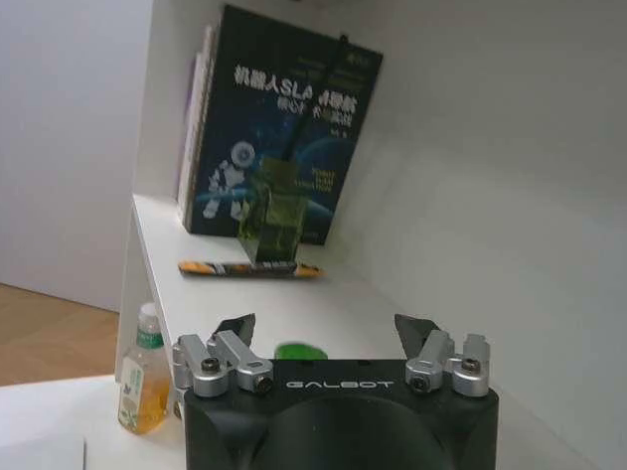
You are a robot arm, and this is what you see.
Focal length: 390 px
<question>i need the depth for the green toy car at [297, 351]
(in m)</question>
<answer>0.271 metres</answer>
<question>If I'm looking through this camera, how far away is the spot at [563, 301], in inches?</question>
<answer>10.8 inches</answer>
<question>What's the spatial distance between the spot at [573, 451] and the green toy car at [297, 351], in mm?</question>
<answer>199 millimetres</answer>
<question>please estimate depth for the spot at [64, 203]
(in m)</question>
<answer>1.942 metres</answer>
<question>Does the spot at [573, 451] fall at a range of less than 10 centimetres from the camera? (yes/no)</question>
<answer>no</answer>
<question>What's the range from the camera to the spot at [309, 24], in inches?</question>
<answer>23.6 inches</answer>
